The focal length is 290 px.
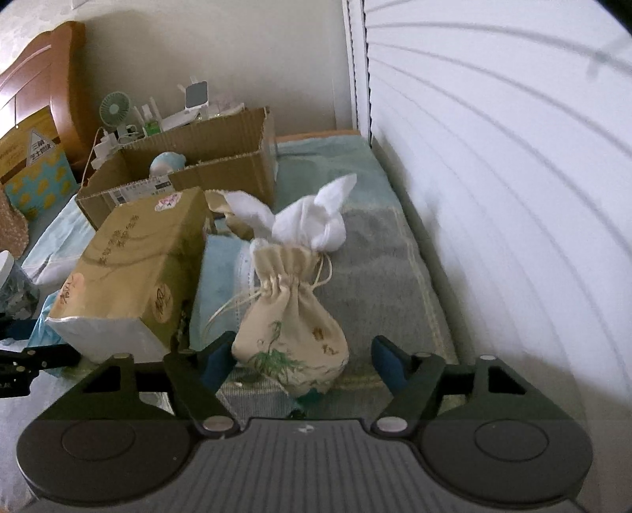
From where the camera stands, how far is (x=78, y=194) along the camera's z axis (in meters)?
0.253

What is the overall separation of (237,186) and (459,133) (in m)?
0.192

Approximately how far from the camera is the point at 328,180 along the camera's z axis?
0.299 metres

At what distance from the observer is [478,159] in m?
0.137

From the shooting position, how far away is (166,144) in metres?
0.343

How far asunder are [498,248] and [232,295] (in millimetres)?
151

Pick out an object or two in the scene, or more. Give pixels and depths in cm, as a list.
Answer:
- knotted white cloth [308, 221]: 19.9 cm
- cream drawstring pouch [292, 336]: 12.6 cm

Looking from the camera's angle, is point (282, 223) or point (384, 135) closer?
point (282, 223)

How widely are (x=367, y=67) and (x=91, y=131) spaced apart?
90.1 cm

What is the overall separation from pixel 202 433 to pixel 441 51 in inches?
9.06

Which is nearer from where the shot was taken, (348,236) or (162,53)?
(348,236)

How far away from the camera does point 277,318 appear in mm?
126

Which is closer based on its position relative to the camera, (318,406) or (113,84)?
(318,406)

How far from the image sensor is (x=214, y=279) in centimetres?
17.7

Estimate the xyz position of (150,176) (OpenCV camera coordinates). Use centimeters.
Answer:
(-19.1, -11.7, 31.5)

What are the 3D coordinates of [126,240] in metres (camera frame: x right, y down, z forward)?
(-0.126, -0.021, 0.180)

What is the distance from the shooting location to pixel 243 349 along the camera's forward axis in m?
0.118

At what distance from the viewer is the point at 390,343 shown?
4.68 inches
